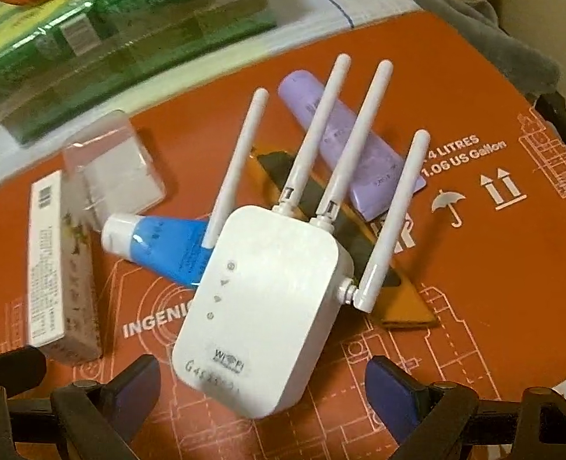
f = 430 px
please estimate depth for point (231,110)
Approximately 315 mm.
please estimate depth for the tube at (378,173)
Approximately 250 mm.
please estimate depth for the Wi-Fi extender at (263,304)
Approximately 182 mm.
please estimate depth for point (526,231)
Approximately 222 mm.
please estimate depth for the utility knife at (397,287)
Approximately 204 mm.
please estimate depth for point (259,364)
Approximately 176 mm.
